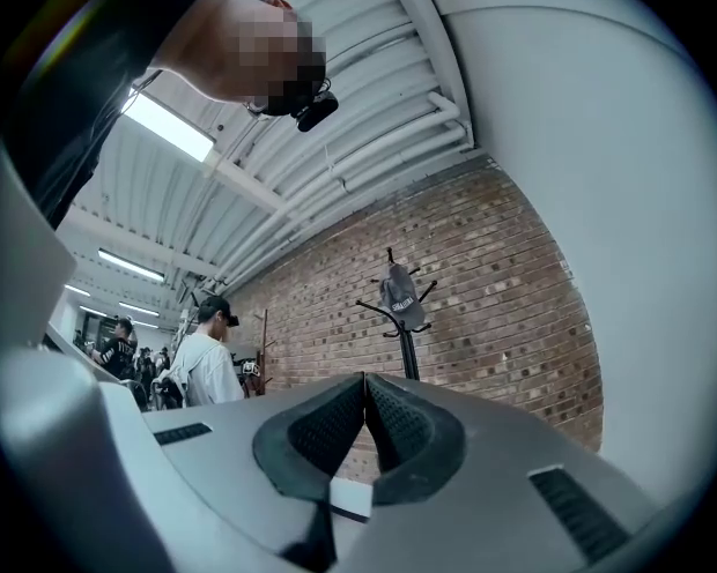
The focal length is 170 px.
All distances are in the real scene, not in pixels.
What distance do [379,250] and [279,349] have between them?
1.32 metres

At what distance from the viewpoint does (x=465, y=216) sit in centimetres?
98.6

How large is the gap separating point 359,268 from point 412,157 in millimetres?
917

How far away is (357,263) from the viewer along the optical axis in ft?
4.42

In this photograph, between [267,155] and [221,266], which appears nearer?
[267,155]

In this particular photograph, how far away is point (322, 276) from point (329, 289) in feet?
0.55

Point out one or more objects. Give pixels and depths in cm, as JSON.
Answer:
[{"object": "cap", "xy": [398, 297], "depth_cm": 63.7}]

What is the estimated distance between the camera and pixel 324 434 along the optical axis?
0.205 ft

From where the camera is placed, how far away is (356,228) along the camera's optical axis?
1478mm

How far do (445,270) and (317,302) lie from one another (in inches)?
40.47

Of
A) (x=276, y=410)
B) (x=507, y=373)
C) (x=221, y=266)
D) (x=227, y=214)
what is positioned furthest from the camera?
(x=221, y=266)

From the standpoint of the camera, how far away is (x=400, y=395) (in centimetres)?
7.3

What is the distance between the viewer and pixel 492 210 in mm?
897

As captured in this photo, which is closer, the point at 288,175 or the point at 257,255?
the point at 288,175

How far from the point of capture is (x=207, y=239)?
2.03m

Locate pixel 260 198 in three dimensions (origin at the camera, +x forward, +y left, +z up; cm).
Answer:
(146.1, 94.9, 85.5)

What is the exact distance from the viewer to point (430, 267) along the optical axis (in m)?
1.02

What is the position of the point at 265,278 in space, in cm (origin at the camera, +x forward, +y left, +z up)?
(211.9, 121.1, 9.8)
